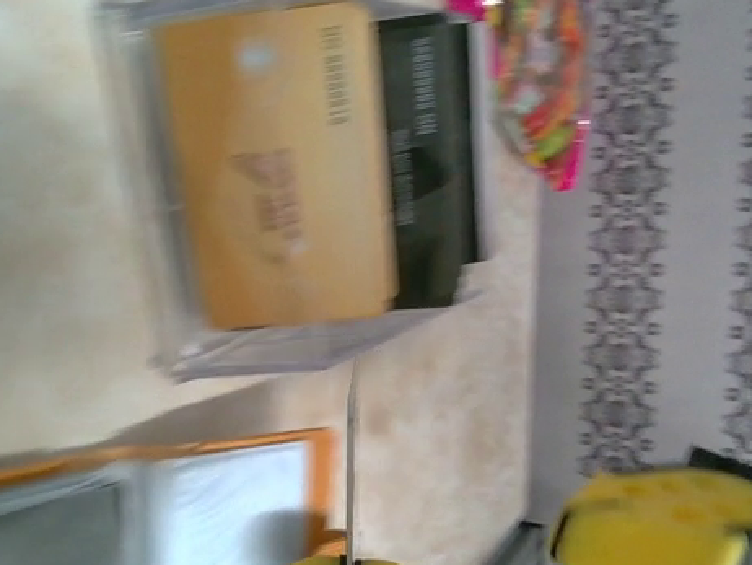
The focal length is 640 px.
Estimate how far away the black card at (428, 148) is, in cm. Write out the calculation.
Physical size: about 8.8 cm
Endpoints: (421, 16), (438, 307)
Size in the image = sqrt((438 - 421)^2 + (307 - 16)^2) = 291 px
Depth = focal length * physical size / size in the image = 640 * 8.8 / 291 = 19.4 cm
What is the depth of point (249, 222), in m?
0.186
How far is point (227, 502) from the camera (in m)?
0.204
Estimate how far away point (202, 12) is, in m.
0.171
